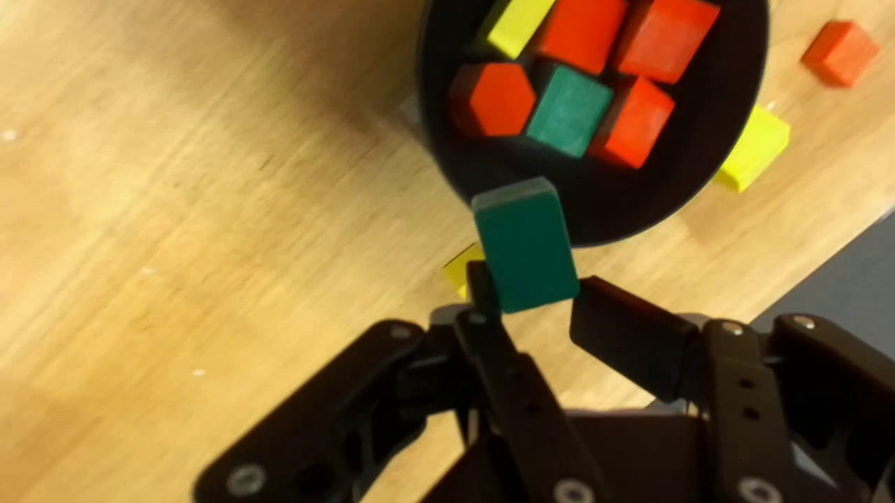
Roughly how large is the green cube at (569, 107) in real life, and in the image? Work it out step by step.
Real span ≈ 4.0 cm
Edge pixels: (551, 147), (585, 75)
Span in pixels = sqrt((585 - 551)^2 + (147 - 75)^2) = 80 px
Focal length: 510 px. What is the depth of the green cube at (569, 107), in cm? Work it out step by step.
Depth = focal length * real span / span in pixels = 510 * 4.0 / 80 = 25.5 cm
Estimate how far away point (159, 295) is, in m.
0.30
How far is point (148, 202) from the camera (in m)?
0.27
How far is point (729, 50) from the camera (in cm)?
25.1
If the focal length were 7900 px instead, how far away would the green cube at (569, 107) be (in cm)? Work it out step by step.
Depth = focal length * real span / span in pixels = 7900 * 4.0 / 80 = 395.0 cm
